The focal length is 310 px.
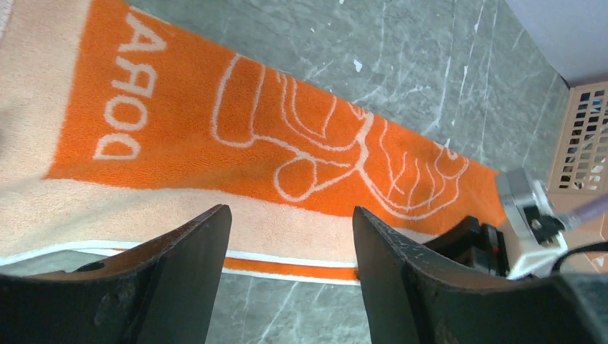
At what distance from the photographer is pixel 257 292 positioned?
27.2 centimetres

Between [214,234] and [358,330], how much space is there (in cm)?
27.3

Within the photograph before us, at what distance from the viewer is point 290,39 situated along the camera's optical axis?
288 mm

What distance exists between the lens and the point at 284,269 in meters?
0.280

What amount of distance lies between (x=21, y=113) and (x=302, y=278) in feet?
0.798

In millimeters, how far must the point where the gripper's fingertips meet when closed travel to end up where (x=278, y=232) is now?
128

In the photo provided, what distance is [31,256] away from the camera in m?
0.185

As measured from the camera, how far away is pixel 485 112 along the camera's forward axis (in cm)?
46.8

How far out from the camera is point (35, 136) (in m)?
0.185

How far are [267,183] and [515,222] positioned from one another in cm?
19.1

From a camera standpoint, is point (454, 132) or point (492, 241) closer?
point (492, 241)

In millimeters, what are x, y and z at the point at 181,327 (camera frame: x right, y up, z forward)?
(-36, -46, 91)

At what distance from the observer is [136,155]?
21.1 centimetres

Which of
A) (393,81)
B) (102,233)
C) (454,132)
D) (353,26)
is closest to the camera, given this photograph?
(102,233)

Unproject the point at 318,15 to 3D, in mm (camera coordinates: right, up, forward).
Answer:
(15, 157, 305)

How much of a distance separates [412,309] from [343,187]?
9.44 inches

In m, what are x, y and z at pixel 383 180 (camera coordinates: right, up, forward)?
(0.087, -0.008, 0.338)

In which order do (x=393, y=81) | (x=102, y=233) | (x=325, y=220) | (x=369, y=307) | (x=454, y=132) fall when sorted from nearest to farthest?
(x=369, y=307)
(x=102, y=233)
(x=325, y=220)
(x=393, y=81)
(x=454, y=132)

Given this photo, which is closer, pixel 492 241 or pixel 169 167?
pixel 169 167

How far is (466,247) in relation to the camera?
0.883 feet

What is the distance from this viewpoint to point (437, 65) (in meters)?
0.405

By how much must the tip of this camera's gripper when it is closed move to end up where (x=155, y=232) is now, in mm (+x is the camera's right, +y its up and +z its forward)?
(-100, -25, 72)

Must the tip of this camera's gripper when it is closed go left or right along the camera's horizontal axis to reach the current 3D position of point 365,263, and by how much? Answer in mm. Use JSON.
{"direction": "right", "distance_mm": 30}

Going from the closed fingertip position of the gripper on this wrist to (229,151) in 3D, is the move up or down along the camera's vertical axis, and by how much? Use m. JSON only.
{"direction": "up", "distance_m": 0.035}

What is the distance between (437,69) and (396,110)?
0.326ft

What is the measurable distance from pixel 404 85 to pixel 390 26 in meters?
0.069
